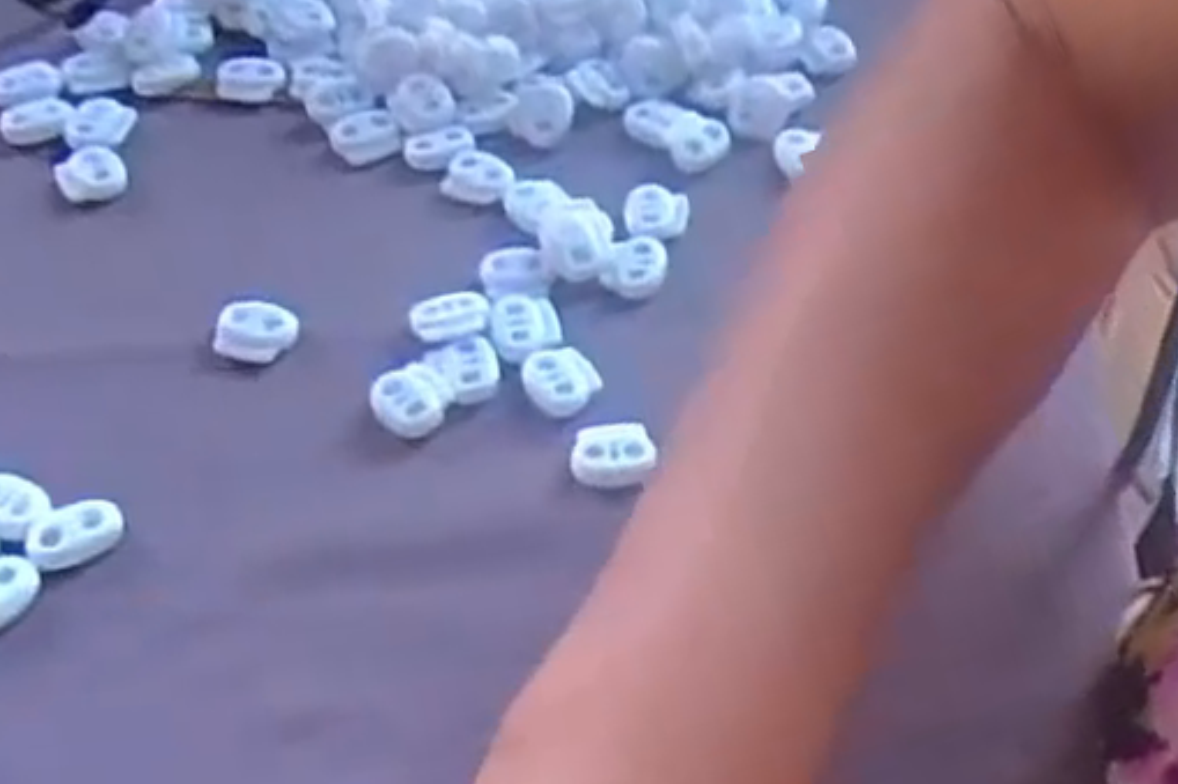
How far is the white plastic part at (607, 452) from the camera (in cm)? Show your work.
Endpoints: (569, 456), (657, 456)
True span: about 2.3 cm
Apparent span = 657 - 569 = 88 px
Focal length: about 1480 px
Distance from the camera = focal length * true span / apparent span = 1480 * 2.3 / 88 = 38.7 cm
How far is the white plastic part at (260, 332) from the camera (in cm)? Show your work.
Endpoints: (212, 331), (300, 331)
True span: about 2.4 cm
Apparent span = 300 - 212 = 88 px
Distance from the camera = focal length * true span / apparent span = 1480 * 2.4 / 88 = 40.4 cm
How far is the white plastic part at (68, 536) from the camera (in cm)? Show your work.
Endpoints: (24, 553), (124, 517)
True span: about 2.6 cm
Apparent span = sqrt((124 - 24)^2 + (553 - 517)^2) = 106 px
Distance from the camera = focal length * true span / apparent span = 1480 * 2.6 / 106 = 36.3 cm
